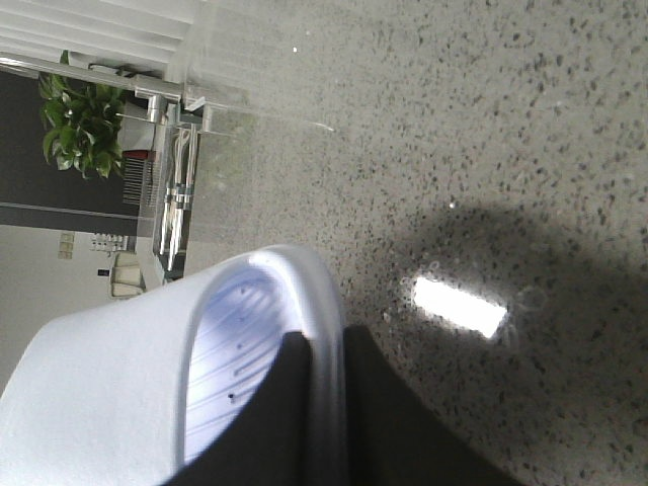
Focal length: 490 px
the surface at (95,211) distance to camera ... 1.809 m
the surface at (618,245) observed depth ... 0.134 m
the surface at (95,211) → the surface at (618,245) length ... 1.913 m
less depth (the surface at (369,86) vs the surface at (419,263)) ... The surface at (419,263)
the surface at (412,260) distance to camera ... 0.219 m
